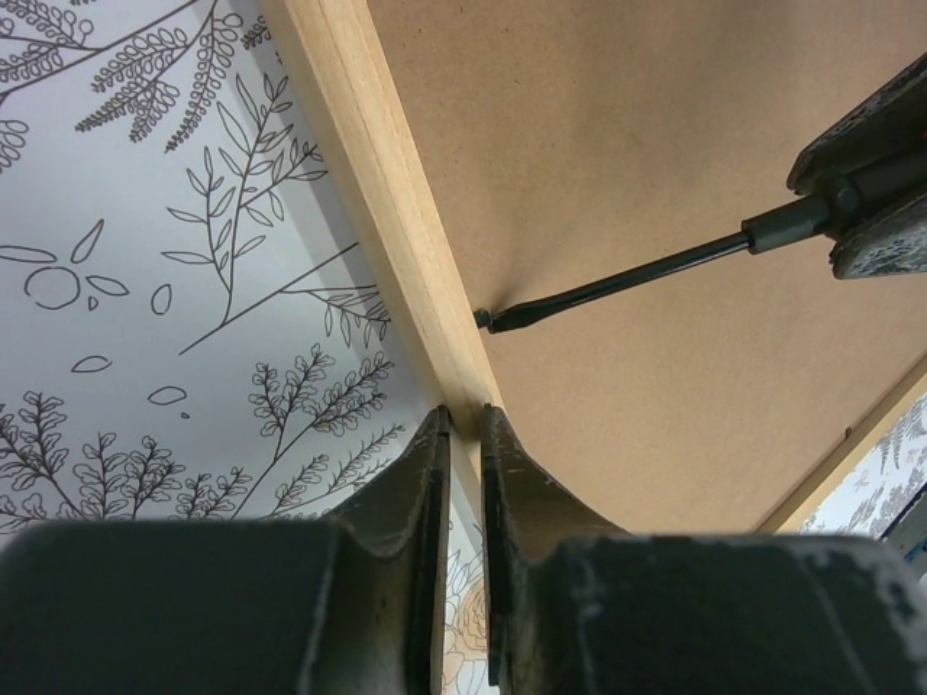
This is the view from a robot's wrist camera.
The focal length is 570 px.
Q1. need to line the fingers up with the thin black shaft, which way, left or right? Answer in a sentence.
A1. To line up with the thin black shaft, the gripper must shift right.

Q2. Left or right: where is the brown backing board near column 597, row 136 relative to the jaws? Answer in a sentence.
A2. To reach the brown backing board near column 597, row 136, the hand has to go right.

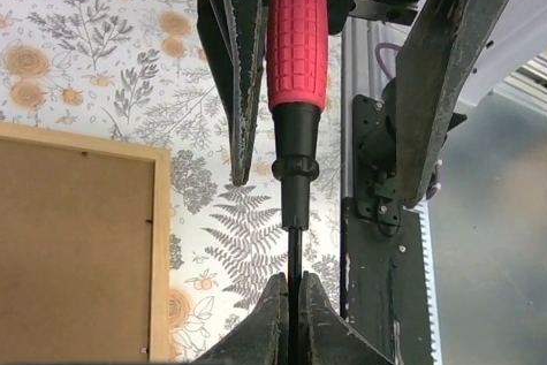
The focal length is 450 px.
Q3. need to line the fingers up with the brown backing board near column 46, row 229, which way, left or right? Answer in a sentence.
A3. To line up with the brown backing board, the gripper must shift left.

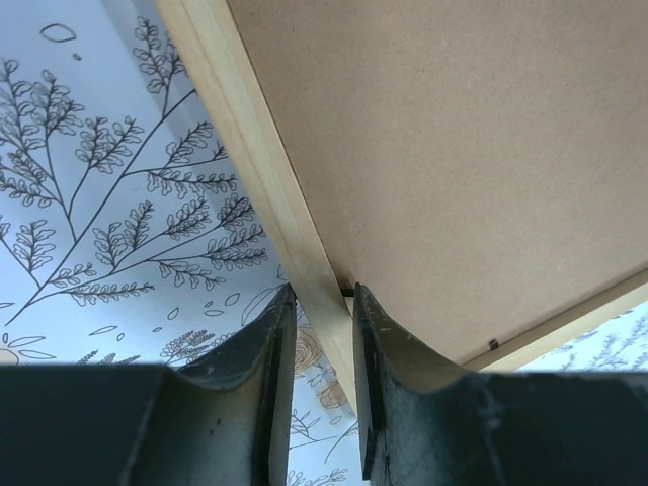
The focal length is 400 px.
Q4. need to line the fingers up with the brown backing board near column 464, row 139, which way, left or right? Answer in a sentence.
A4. To line up with the brown backing board near column 464, row 139, the gripper must shift right.

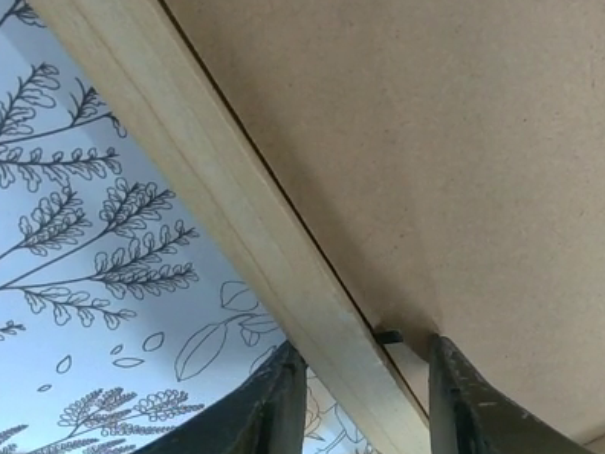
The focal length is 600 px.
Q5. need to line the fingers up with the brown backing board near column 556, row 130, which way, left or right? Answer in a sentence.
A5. To line up with the brown backing board near column 556, row 130, the gripper must shift right.

